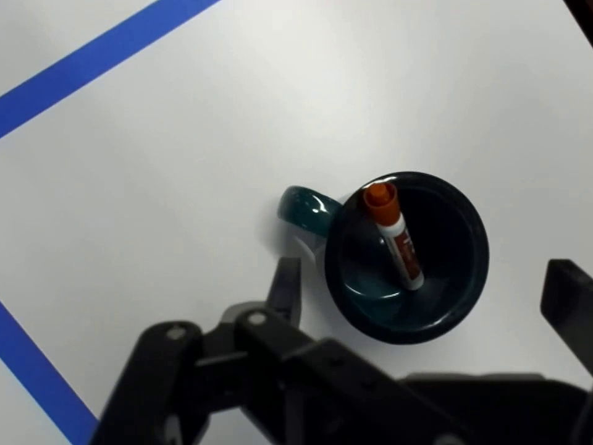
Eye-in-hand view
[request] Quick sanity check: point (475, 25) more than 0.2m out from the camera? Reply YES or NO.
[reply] YES
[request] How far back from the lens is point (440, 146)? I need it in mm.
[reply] Around 353mm
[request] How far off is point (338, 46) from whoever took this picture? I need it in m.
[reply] Around 0.348m
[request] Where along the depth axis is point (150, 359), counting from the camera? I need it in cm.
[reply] Around 10.1cm
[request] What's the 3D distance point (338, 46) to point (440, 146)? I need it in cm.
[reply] Around 11.2cm
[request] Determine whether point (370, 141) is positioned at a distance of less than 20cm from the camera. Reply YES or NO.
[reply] NO
